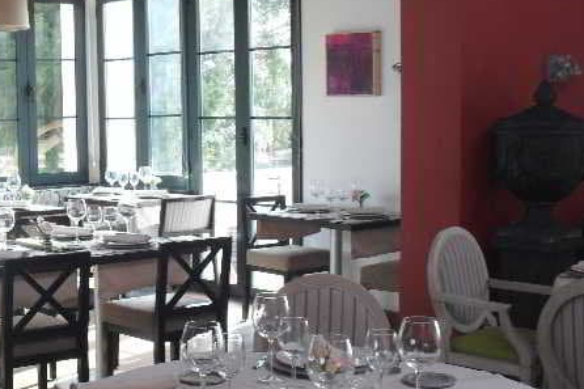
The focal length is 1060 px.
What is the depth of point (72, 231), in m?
5.843
